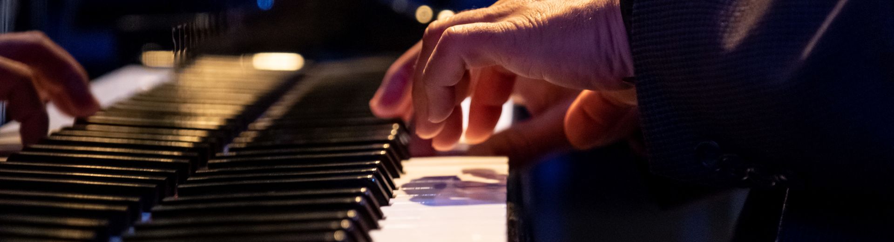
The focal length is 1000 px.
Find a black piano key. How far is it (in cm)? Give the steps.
Pixel: (256, 218)
Opposite edges: (134, 226), (377, 222)
Apparent size = sqrt((377 - 134)^2 + (226 - 222)^2) = 243 px
Actual size ≈ 9.0 cm
Depth = focal length * actual size / apparent size = 1000 * 9.0 / 243 = 37.0 cm
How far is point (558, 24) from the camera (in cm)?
42.7
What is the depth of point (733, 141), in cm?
40.5
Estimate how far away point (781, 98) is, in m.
0.38
